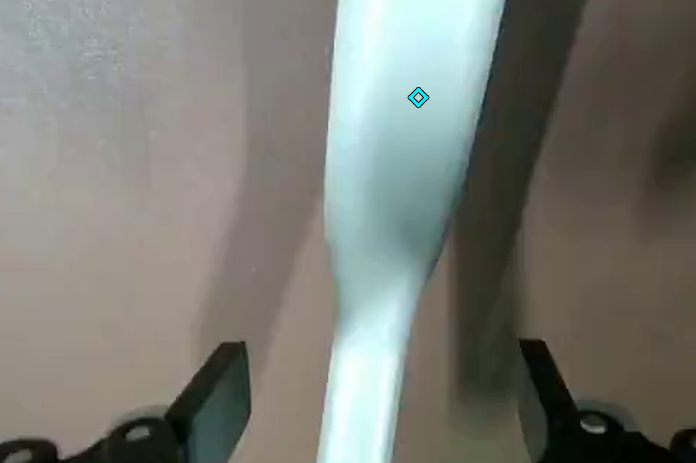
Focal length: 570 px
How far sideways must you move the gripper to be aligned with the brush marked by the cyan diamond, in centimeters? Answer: 0.9 to the right
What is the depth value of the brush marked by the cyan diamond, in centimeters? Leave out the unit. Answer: 13.7
